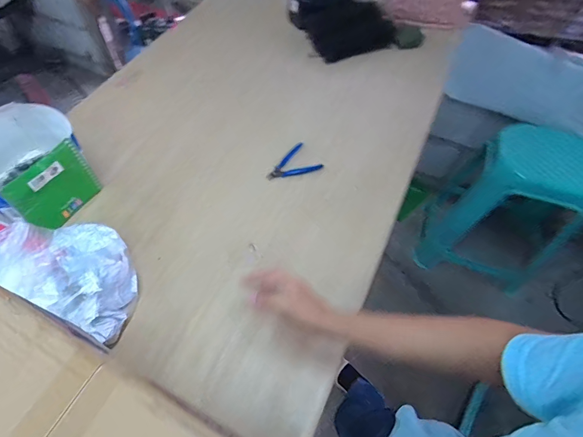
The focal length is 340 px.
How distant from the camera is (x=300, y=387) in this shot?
541mm

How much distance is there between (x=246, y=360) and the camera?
55.7 centimetres

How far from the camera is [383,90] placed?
3.672 ft

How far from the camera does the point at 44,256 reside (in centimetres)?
54.9

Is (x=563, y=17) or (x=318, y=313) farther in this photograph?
(x=563, y=17)

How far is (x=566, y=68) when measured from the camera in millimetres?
1454

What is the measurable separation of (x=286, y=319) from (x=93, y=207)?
49.6 cm

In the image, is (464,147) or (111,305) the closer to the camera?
(111,305)

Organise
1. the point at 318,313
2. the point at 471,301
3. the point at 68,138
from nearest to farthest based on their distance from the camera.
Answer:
1. the point at 318,313
2. the point at 68,138
3. the point at 471,301

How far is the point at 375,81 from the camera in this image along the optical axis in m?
1.091

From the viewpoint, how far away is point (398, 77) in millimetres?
1107

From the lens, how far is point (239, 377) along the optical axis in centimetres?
54.2

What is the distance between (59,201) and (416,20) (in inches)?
44.03

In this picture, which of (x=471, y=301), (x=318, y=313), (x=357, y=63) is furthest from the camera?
(x=471, y=301)

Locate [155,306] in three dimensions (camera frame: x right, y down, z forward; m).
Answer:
(-0.240, 0.155, 0.582)

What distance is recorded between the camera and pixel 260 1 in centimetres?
118.3

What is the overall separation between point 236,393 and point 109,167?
55.5 centimetres

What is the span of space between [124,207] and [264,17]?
90.0 centimetres

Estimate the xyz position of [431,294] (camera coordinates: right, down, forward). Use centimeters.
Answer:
(72.3, 40.0, 188.9)

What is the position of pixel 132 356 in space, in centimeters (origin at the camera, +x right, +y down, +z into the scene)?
(-25.7, 22.2, 53.0)

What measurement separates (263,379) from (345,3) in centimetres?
107.6

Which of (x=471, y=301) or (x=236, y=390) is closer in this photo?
(x=236, y=390)

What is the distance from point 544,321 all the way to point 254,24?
1.805m
